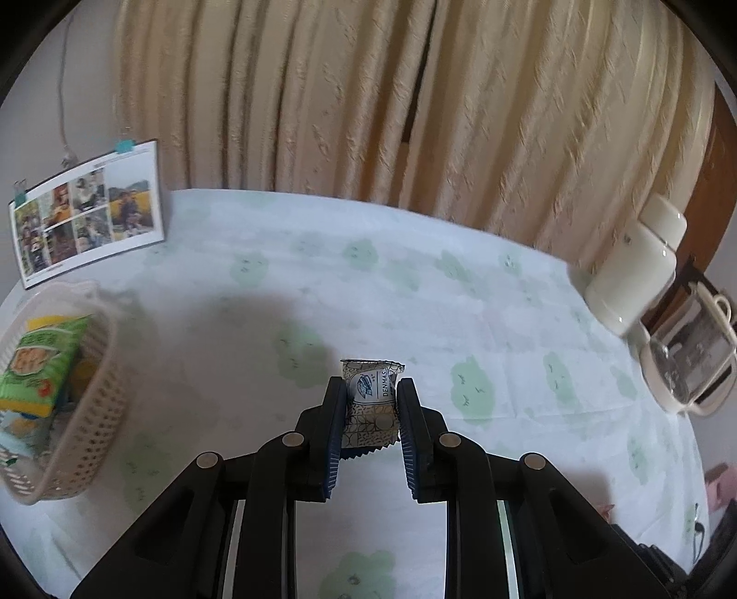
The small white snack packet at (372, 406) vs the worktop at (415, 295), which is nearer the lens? The small white snack packet.
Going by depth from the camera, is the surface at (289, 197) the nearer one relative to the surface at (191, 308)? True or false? False.
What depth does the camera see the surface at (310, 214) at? 369 millimeters.
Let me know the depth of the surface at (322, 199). 371 millimeters.
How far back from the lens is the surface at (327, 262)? 324 millimeters.
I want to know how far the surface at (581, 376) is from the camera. 268 millimeters.
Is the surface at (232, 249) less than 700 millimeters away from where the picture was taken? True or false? True.
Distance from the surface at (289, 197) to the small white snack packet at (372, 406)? 347 millimeters.
